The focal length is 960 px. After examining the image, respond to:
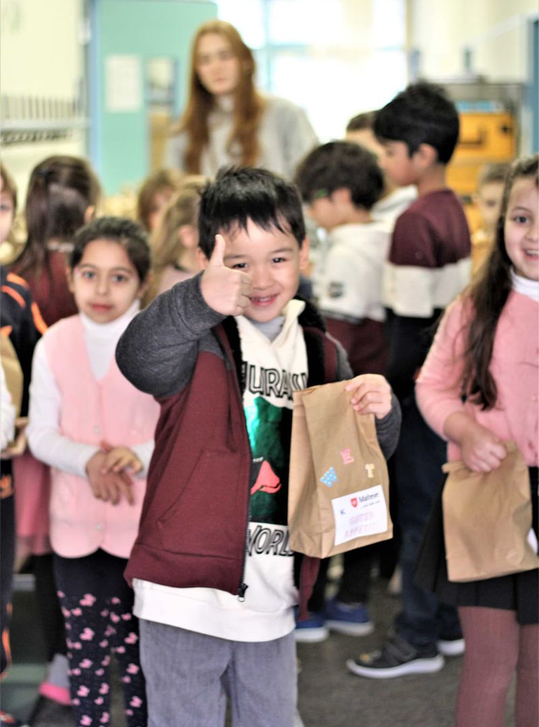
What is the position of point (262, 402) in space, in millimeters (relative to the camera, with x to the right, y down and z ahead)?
(-13, 70, 1697)

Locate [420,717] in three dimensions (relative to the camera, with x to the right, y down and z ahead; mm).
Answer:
(393, 925, 2508)

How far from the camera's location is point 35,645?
2.94 metres

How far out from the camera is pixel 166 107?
7.42 metres

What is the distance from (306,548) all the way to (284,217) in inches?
23.3

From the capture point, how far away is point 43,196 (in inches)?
106

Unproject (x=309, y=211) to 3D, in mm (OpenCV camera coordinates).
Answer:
(134, -507, 3203)

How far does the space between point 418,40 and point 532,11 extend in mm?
5195

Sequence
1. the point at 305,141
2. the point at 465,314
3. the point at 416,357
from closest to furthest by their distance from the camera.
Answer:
the point at 465,314, the point at 416,357, the point at 305,141

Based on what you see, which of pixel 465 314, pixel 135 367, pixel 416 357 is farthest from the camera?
pixel 416 357

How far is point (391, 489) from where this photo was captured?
305cm

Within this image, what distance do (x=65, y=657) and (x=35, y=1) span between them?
11.7ft

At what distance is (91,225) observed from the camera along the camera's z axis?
91.4 inches

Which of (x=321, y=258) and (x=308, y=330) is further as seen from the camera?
(x=321, y=258)

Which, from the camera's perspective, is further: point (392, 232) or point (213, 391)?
point (392, 232)

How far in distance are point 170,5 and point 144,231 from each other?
17.8 ft

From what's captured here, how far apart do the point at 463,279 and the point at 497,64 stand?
485cm

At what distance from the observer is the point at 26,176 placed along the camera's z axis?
4688mm

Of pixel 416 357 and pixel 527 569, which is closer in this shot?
pixel 527 569

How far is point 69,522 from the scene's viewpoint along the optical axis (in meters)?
2.14

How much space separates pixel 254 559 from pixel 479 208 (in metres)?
2.64

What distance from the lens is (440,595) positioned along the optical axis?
1952mm

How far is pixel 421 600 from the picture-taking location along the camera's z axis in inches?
108
